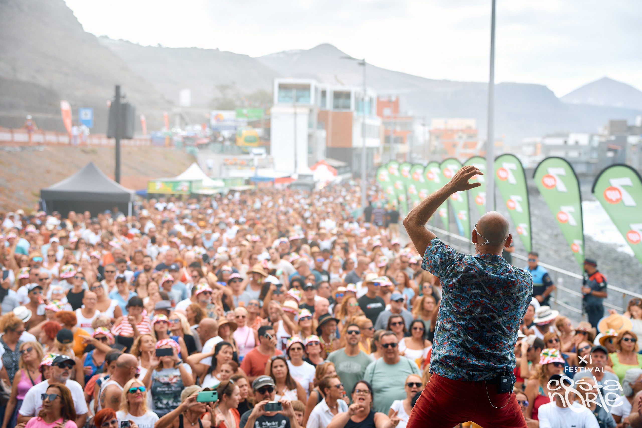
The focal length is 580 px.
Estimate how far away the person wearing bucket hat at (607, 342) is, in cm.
573.4
